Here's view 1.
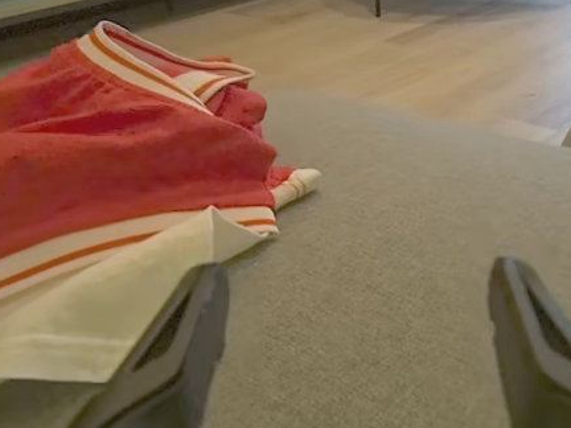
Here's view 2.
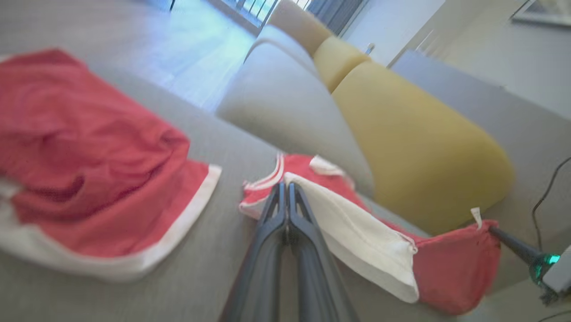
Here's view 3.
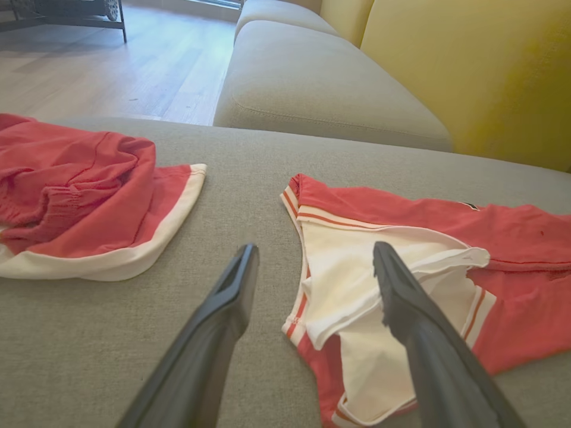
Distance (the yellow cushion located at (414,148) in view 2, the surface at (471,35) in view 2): 55.9 inches
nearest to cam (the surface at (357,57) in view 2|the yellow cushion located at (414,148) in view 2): the yellow cushion located at (414,148) in view 2
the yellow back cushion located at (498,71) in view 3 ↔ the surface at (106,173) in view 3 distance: 31.1 inches
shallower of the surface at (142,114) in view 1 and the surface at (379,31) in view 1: the surface at (142,114) in view 1
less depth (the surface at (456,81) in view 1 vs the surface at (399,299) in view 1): the surface at (399,299) in view 1
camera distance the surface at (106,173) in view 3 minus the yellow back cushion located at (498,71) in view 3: -14.7 inches
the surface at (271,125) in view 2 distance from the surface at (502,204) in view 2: 32.3 inches
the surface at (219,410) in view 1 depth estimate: 8.8 inches
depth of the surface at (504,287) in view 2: 29.2 inches
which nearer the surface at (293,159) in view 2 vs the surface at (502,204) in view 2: the surface at (293,159) in view 2
